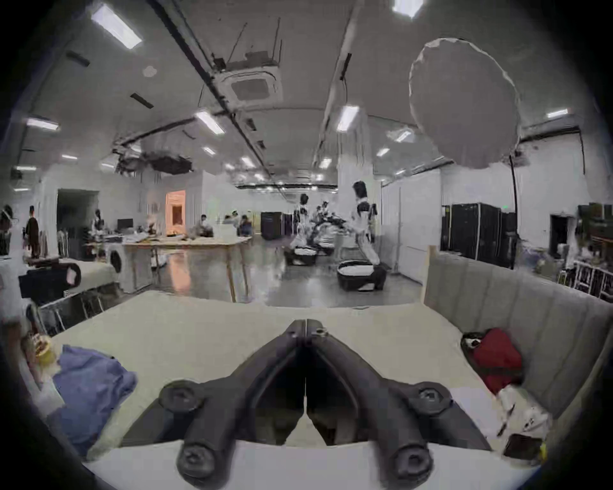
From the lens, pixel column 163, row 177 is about 5.8 m away.
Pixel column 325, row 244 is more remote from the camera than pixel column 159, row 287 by 2.7 m.
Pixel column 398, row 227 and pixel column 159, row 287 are 4.2 m apart.
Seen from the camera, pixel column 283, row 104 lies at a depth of 4.8 m.
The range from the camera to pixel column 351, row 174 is 5.5 m.
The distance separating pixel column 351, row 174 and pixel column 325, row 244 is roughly 2.6 m.
